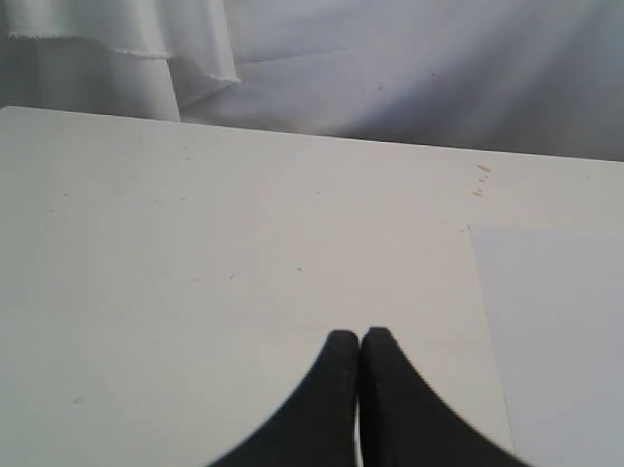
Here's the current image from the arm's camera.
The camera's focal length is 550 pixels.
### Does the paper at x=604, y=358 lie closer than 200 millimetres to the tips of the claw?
no

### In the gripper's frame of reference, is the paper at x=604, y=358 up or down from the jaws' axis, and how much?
down 148 millimetres

